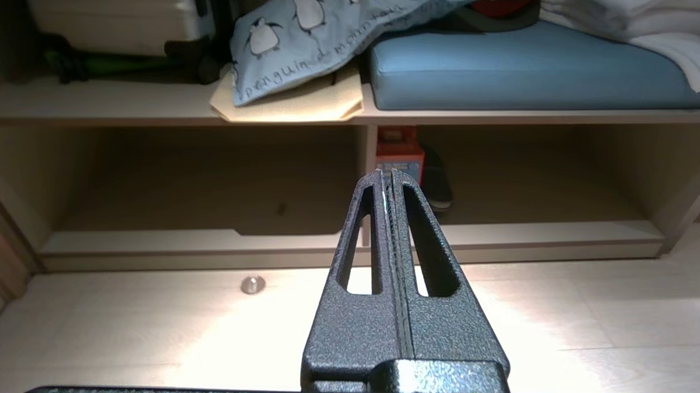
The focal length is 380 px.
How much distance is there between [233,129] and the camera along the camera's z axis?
4.147ft

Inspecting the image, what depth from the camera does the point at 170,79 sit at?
0.852 meters

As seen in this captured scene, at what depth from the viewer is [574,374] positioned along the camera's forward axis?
2.516 ft

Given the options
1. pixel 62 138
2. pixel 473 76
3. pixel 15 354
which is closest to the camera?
pixel 473 76

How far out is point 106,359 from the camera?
785 mm

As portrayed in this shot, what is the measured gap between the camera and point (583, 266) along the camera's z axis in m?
0.999

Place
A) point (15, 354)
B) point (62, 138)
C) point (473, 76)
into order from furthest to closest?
1. point (62, 138)
2. point (15, 354)
3. point (473, 76)

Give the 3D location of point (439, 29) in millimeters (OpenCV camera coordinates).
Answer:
(197, -369, 837)

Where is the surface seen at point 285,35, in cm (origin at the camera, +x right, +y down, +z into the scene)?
(-13.3, -33.4, 78.7)

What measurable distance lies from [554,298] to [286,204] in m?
0.728

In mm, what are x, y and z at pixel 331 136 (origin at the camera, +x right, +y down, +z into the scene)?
(-61, -209, 1318)

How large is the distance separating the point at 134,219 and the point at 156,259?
0.490 ft

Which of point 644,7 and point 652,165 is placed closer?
point 644,7

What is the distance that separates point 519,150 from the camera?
4.258ft

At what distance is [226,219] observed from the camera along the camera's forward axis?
39.90 inches

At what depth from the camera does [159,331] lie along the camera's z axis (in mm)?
839

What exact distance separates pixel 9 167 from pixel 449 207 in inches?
41.89

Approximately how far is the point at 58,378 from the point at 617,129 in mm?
1539

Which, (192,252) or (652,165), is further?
(652,165)

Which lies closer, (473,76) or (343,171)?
(473,76)

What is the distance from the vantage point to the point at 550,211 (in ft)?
3.453

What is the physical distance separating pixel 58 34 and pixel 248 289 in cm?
67.9

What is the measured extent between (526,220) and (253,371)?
773 mm
